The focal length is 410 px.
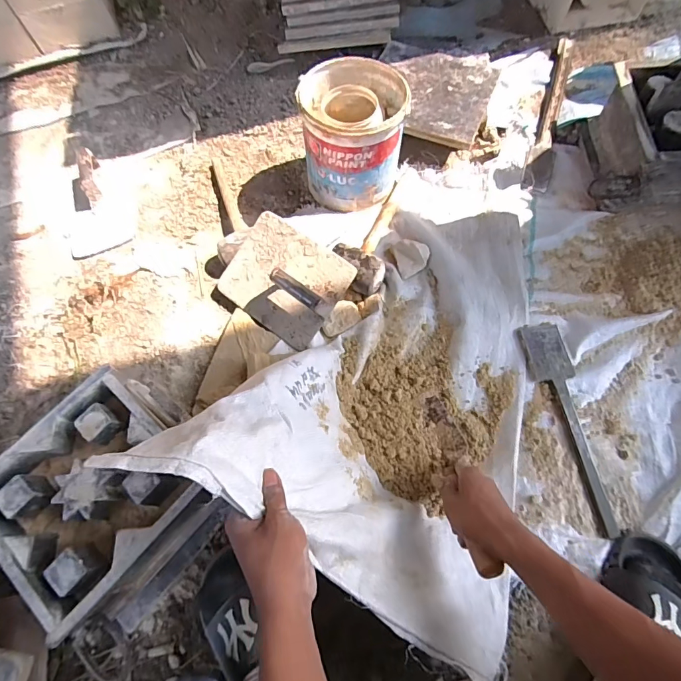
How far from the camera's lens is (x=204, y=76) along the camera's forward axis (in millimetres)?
1012

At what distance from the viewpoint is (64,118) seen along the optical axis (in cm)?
101.2

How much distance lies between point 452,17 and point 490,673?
128.0 cm

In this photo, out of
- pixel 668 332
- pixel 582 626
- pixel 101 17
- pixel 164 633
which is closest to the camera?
pixel 582 626

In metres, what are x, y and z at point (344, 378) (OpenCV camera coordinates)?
(0.006, 0.062, 0.672)

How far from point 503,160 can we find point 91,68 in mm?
1065

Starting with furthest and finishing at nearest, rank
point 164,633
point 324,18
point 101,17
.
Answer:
point 101,17, point 324,18, point 164,633

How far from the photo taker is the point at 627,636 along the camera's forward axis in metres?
0.34

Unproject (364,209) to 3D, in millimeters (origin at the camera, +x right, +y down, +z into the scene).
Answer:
(46, -256, 811)

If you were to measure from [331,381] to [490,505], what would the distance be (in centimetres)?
28.2

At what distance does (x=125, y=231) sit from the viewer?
2.744 ft

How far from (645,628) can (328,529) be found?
282 millimetres

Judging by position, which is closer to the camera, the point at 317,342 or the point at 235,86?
the point at 317,342

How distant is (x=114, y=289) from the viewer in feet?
2.51

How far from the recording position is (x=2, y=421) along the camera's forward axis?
2.289 ft

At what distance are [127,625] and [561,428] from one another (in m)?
0.68

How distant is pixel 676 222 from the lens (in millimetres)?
773

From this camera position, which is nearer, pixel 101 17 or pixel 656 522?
pixel 656 522

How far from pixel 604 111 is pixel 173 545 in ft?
3.57

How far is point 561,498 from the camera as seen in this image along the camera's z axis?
598mm

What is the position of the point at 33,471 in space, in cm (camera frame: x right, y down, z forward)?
(-42.0, 18.0, 56.8)

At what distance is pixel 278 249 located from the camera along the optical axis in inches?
28.39

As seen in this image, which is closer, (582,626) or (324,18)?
(582,626)
